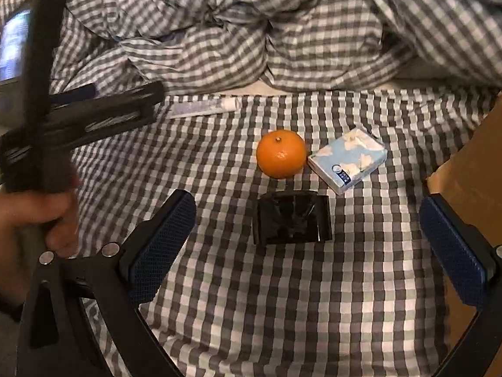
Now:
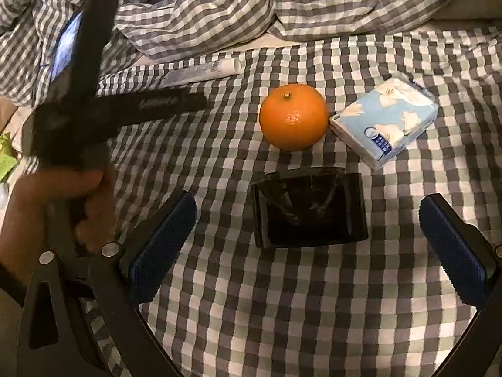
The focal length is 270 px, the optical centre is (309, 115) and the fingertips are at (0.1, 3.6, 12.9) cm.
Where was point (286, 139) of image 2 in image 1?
[276, 170]
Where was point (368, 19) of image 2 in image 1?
[341, 80]
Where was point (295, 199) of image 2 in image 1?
[283, 211]
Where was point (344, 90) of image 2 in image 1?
[319, 135]
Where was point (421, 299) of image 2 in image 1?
[369, 283]
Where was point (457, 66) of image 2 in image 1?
[407, 120]
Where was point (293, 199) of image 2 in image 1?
[282, 211]
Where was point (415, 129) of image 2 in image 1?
[369, 167]
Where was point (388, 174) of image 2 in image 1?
[348, 198]
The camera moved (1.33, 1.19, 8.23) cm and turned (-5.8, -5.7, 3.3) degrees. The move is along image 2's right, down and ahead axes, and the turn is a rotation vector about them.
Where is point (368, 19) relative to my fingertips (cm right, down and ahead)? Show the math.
Match in image 1: (341, 80)
Lens distortion: too large to triangulate
Estimated depth ≈ 26.2 cm
Right of the camera ≈ 6.1 cm
Down from the camera ≈ -9.8 cm
From the fingertips = (right, down, depth) − fingertips = (6.1, -9.8, 26.2) − (0.1, 3.6, 12.9) = (6.0, -13.4, 13.3) cm
Between the fingers? no
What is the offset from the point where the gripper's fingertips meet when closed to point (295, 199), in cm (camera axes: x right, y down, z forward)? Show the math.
Match in image 1: (283, 211)
Lens distortion: small
Corrected for the turn = (283, 211) rotated by (5.8, 5.7, -3.3) degrees = (315, 181)
Parallax in x = 315 − 295 = 20 px
Pixels from centre = 315 − 309 = 6 px
Depth = (focal length × move right − pixels from centre × move ahead) ÷ parallax = (270 × 1.33 − 6 × 8.23) ÷ 20 = (359.1 − 49.38) ÷ 20 = 309.72 ÷ 20 = 15.5 cm
Right of the camera ≈ -0.9 cm
Down from the camera ≈ 5.0 cm
From the fingertips = (right, down, depth) − fingertips = (-0.9, 5.0, 15.5) − (0.1, 3.6, 12.9) = (-1.0, 1.4, 2.6) cm
Between the fingers? no
